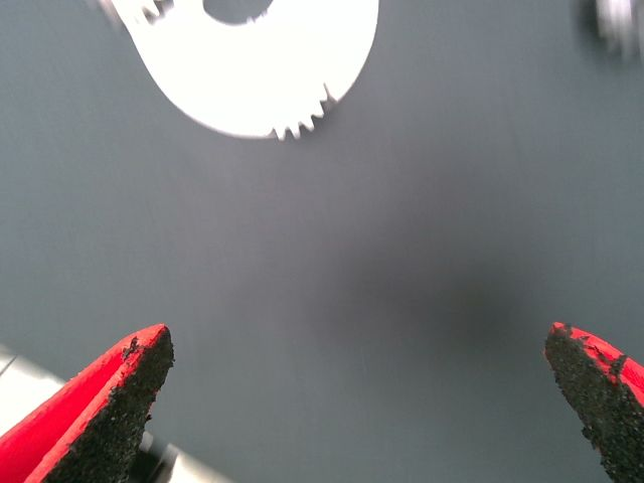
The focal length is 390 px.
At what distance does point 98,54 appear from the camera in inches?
8.24

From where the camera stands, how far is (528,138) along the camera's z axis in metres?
0.195

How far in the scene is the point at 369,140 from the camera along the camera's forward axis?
7.97 inches

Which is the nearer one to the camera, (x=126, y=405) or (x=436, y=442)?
(x=126, y=405)

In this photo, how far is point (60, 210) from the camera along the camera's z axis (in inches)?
8.79

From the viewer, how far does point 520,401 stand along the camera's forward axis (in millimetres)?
229

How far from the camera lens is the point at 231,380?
246 mm

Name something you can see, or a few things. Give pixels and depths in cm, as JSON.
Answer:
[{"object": "plate", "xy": [291, 70], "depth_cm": 20.0}]

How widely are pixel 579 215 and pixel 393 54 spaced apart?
128mm

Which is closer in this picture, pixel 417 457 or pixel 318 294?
pixel 318 294

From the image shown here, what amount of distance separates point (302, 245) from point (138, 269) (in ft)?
0.324

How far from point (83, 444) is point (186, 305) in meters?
0.173

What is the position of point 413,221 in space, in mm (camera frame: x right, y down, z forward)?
(47, -8, 214)

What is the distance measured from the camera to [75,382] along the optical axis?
0.073 meters

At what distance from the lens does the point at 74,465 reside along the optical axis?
0.061 meters

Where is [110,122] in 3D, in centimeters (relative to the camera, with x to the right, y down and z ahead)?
(-12.2, -6.4, 21.4)

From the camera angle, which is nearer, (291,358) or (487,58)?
(487,58)

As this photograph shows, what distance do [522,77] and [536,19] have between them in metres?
0.028
